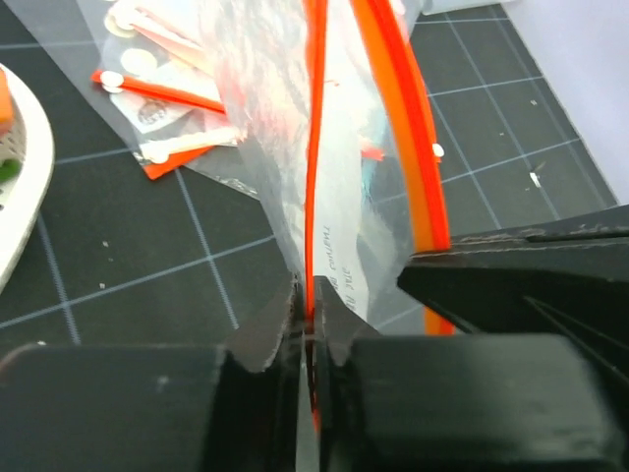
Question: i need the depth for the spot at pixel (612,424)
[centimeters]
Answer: 3.1

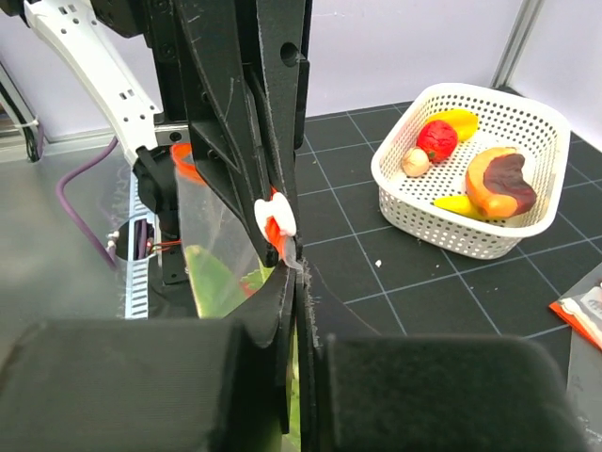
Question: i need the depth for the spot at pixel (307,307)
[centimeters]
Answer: 9.6

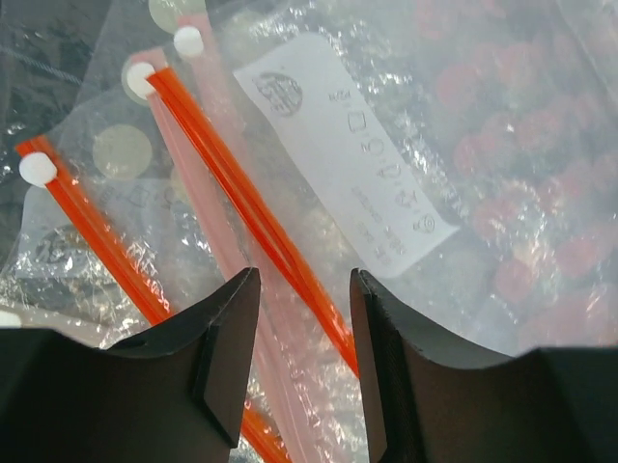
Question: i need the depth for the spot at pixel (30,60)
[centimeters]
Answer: 18.4

